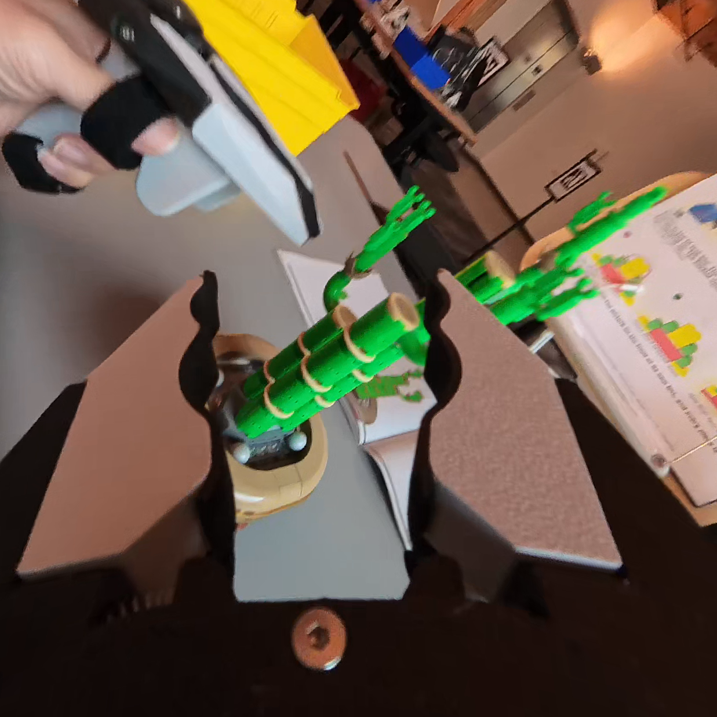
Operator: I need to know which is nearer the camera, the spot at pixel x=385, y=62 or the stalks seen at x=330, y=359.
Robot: the stalks seen at x=330, y=359
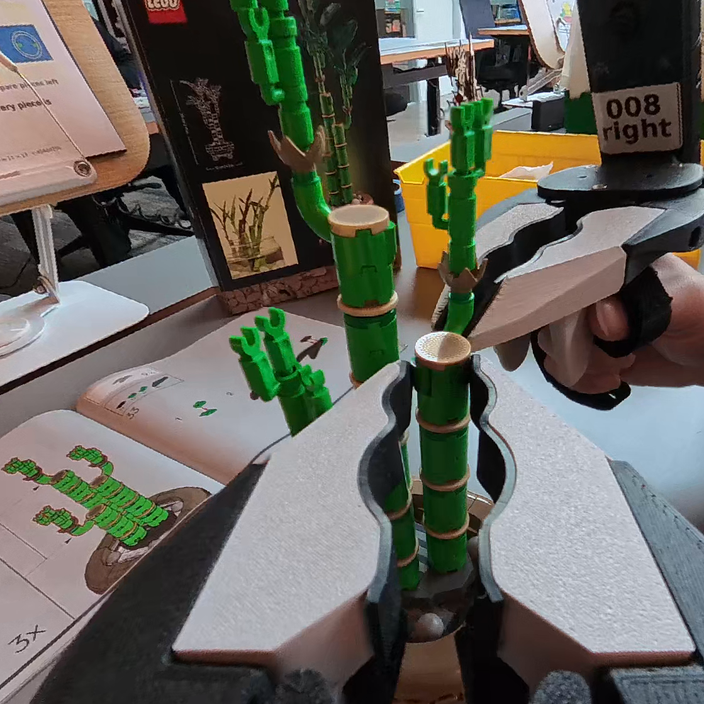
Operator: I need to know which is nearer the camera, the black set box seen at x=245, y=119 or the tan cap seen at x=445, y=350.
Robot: the tan cap
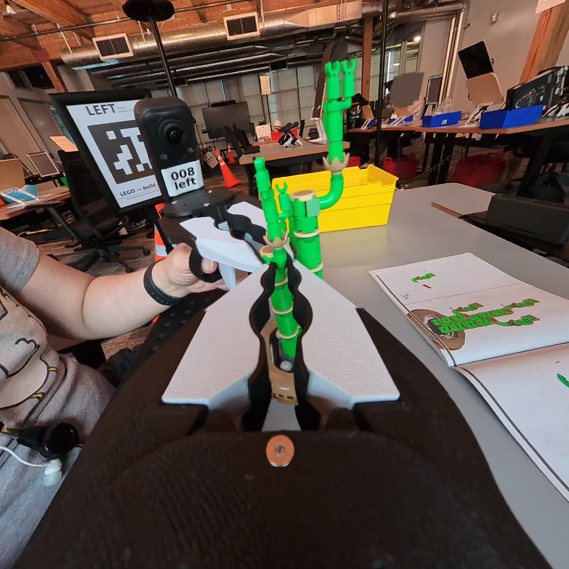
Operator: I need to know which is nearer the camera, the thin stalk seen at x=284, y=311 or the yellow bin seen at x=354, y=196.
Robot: the thin stalk
